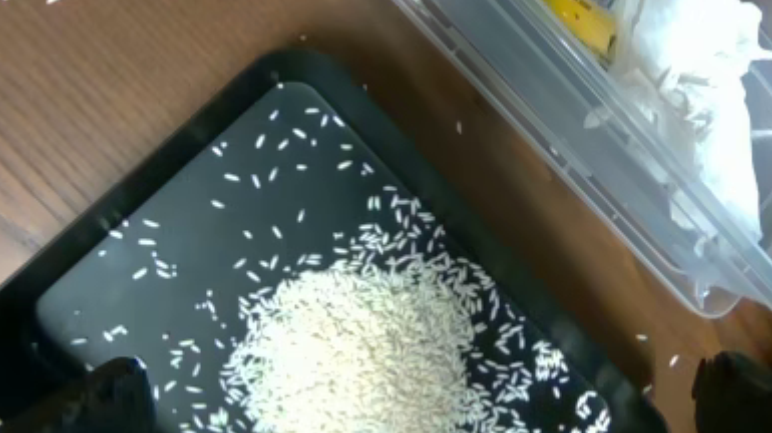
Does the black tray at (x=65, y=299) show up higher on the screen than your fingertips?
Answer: yes
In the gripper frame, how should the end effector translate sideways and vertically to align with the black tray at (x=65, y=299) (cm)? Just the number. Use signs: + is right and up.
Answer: -15.4, -10.6
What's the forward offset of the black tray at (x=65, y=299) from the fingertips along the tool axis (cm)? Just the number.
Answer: 15.5
